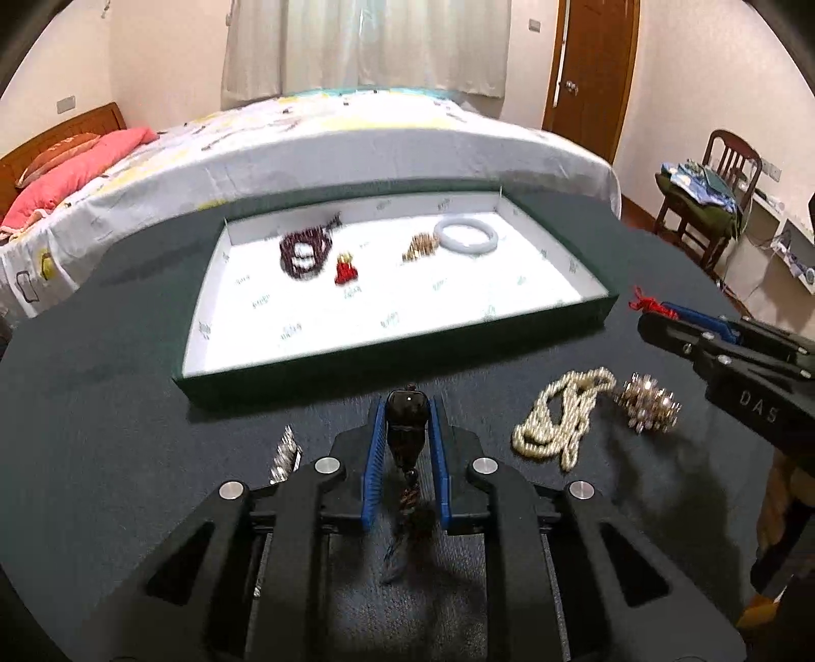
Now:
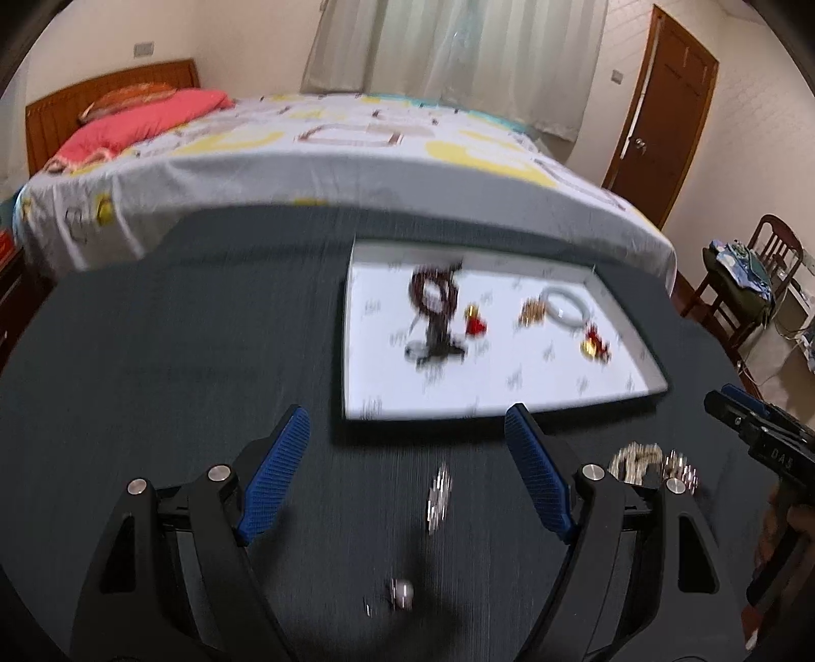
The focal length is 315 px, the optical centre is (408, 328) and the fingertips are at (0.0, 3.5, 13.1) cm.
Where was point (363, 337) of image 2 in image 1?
[227, 308]
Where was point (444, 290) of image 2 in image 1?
[315, 245]
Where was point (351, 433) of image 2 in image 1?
[205, 403]
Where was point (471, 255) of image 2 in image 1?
[349, 207]
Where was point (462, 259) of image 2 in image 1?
[338, 213]
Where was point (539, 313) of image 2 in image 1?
[429, 246]
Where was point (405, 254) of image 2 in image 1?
[278, 222]
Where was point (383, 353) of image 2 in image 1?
[244, 318]
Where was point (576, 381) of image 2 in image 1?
[481, 308]
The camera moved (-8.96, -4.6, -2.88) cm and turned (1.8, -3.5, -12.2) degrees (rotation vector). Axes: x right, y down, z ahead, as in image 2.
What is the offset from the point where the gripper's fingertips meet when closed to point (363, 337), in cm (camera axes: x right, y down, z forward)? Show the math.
In image 1: (227, 308)
Lens distortion: too large to triangulate
Estimated depth ≈ 26.7 cm
Right of the camera = (x - centre x) * depth / focal length = (363 - 408) * 26.7 / 315 = -3.8 cm
Down from the camera = (y - centre y) * depth / focal length = (337 - 328) * 26.7 / 315 = 0.8 cm
From the fingertips = (right, down, depth) - fingertips = (-3.8, 0.8, 26.7) - (0.0, 3.5, 13.1) = (-3.8, -2.7, 13.6) cm
Between the fingers? no
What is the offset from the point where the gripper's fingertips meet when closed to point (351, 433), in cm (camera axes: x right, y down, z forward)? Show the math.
In image 1: (205, 403)
Lens distortion: too large to triangulate
Estimated depth ≈ 20.5 cm
Right of the camera ≈ -3.9 cm
Down from the camera ≈ 7.2 cm
From the fingertips = (right, down, depth) - fingertips = (-3.9, 7.2, 20.5) - (0.0, 3.5, 13.1) = (-3.9, 3.7, 7.4) cm
Between the fingers? no
